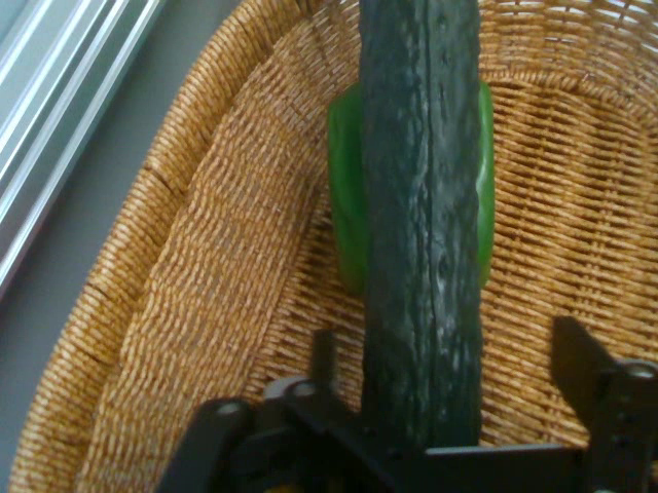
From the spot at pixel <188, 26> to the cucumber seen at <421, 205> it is three hundred forty millimetres.
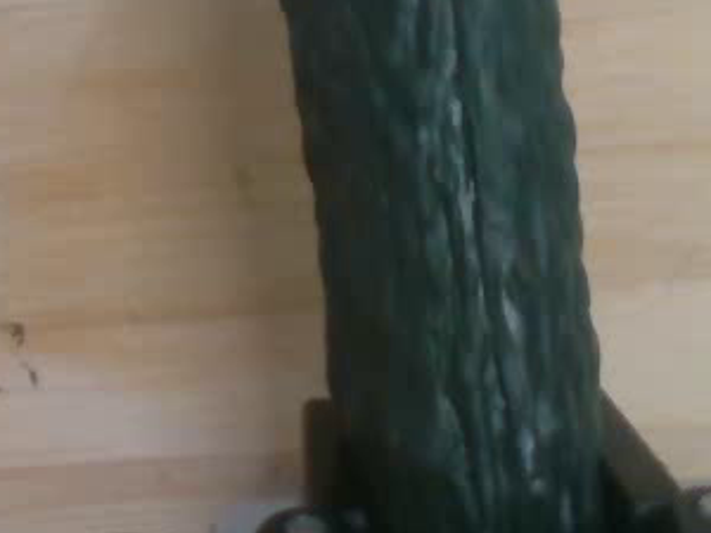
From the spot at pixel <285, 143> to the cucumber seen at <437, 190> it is one hundred millimetres.
